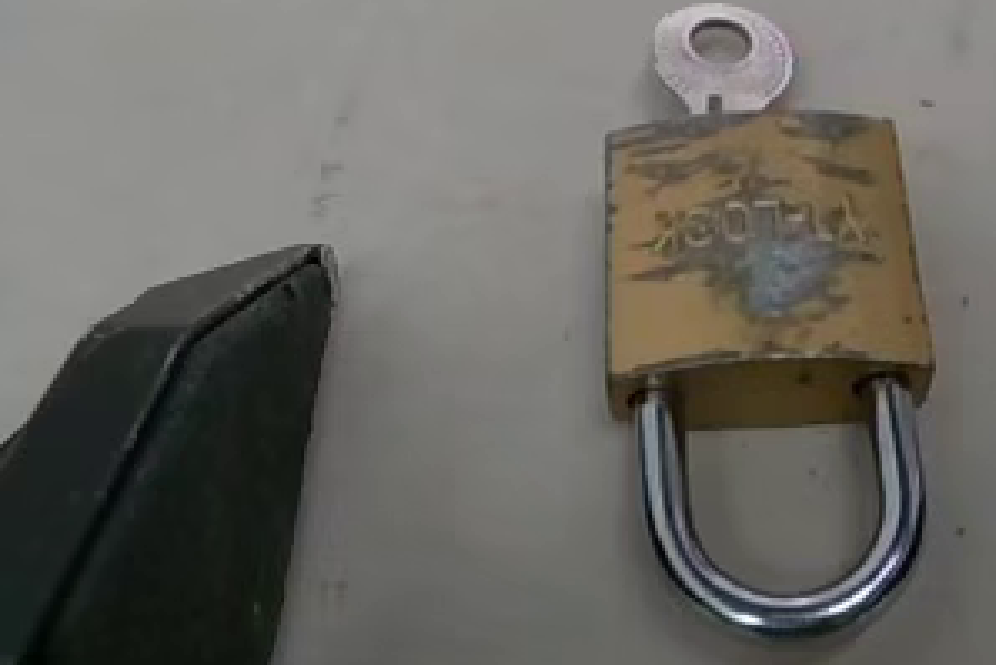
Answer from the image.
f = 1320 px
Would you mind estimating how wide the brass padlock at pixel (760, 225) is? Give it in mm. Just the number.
22
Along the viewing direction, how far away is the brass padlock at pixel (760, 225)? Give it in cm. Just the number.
9.6
